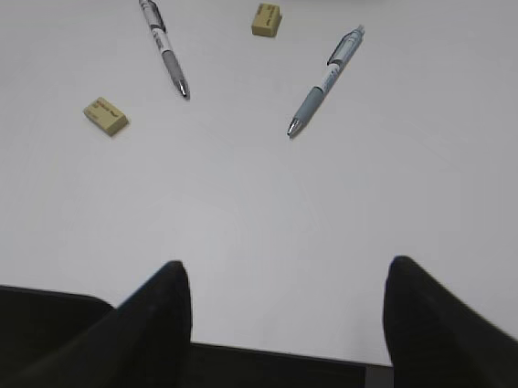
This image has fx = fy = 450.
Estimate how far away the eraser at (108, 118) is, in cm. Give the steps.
True span ≈ 3.3 cm
Edges: (91, 104), (120, 128)
Span in the image = √((120 − 91)² + (128 − 104)²) = 38 px
Distance from the camera = focal length × true span / span in the image = 450 × 3.3 / 38 = 39.1 cm
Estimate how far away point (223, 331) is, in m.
0.315
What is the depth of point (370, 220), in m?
0.351
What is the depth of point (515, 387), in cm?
6.6
